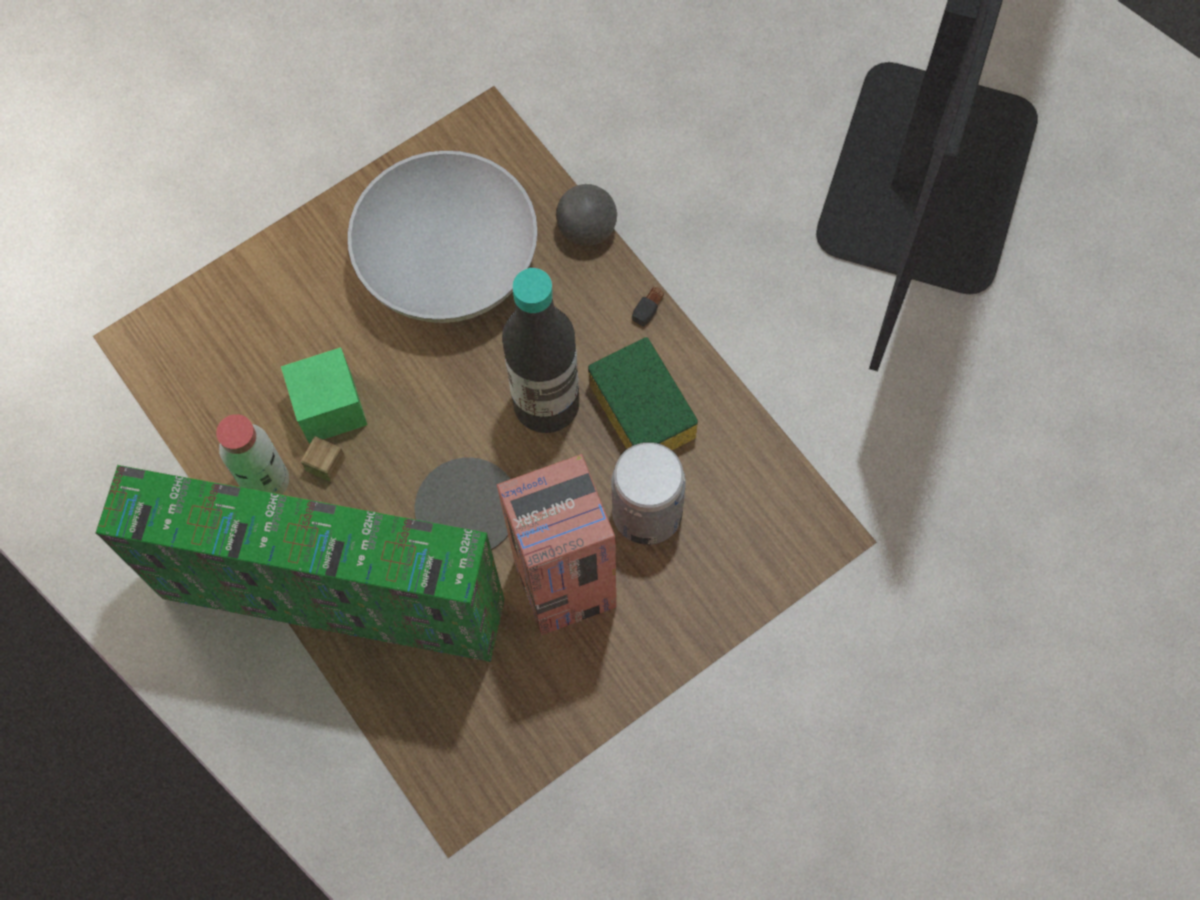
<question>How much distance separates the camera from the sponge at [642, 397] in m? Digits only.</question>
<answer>1.38</answer>
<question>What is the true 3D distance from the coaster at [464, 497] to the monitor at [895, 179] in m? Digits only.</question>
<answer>0.50</answer>
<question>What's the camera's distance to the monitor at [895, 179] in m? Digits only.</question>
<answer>1.47</answer>
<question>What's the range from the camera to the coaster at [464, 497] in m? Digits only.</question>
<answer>1.39</answer>
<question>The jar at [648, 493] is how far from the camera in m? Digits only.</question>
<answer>1.29</answer>
